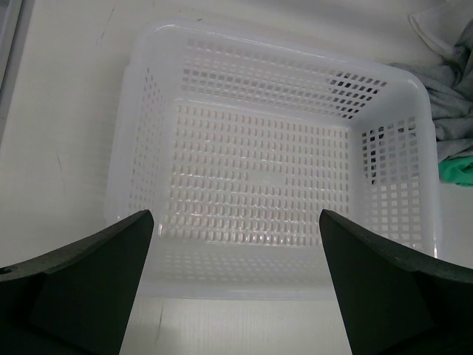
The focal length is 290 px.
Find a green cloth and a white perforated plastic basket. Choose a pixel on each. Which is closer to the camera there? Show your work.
Green cloth: at (455, 170), depth: about 45.4 cm
White perforated plastic basket: at (247, 133), depth: about 39.3 cm
Comparison: 39.3 < 45.4
Closer: white perforated plastic basket
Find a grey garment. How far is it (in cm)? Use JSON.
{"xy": [447, 81], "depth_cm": 48.1}
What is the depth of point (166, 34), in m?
0.286
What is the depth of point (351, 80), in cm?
35.0
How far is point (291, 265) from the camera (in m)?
0.377
